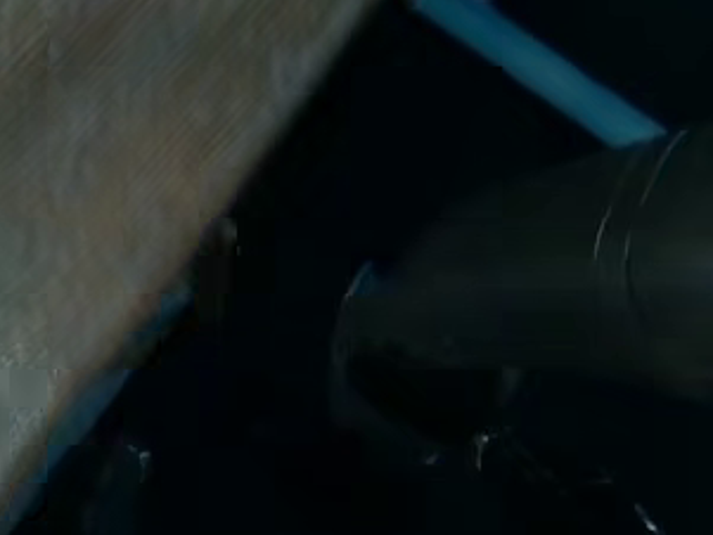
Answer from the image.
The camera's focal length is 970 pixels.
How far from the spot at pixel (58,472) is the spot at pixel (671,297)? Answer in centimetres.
27.0 cm
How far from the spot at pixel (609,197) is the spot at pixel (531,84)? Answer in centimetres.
73.0 cm
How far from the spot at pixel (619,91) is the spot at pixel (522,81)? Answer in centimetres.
11.3 cm
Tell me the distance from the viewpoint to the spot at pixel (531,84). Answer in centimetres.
106.7 cm
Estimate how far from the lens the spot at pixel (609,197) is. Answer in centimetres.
36.2 cm
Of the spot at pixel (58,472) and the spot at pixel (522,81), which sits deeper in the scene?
The spot at pixel (522,81)
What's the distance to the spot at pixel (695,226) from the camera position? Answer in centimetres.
32.7 cm
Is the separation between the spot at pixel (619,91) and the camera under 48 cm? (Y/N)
N
